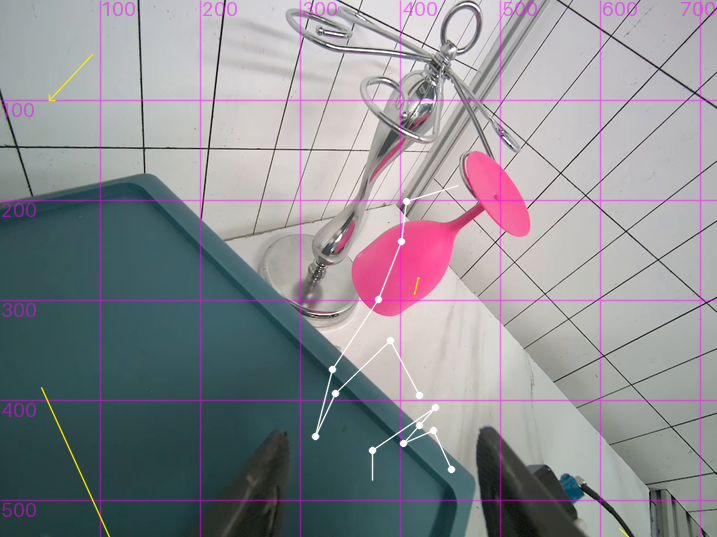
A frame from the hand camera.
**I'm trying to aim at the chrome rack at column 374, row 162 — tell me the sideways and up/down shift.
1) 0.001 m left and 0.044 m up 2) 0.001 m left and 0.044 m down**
1

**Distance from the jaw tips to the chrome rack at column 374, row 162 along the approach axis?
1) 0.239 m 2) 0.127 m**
1

